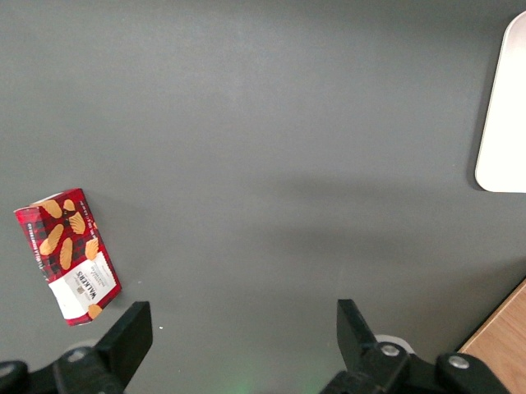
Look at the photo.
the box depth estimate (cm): 52.6
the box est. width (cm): 11.4
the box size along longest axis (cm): 21.4
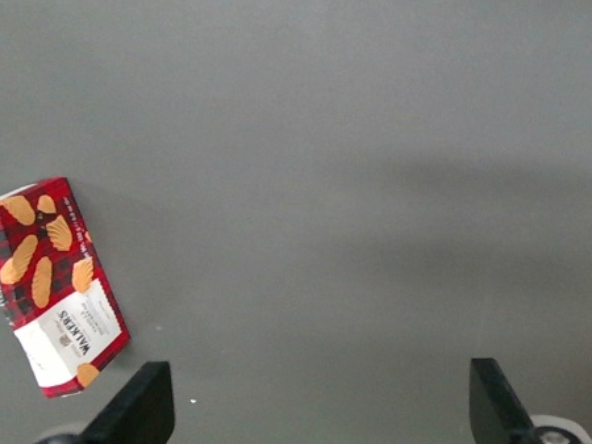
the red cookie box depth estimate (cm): 52.3
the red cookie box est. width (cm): 11.4
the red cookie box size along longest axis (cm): 21.5
